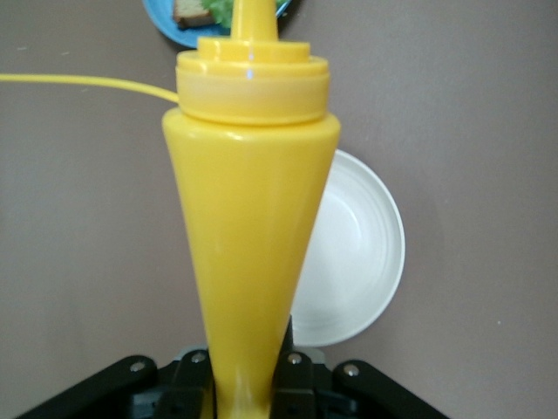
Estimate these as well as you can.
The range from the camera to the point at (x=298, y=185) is 6.8 cm.
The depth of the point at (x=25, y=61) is 46.0 cm.
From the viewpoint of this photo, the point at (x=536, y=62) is 30.8 cm away.
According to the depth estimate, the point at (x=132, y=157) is 41.6 cm from the camera.
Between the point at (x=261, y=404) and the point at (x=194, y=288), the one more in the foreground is the point at (x=261, y=404).
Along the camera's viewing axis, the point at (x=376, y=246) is 33.1 cm out.
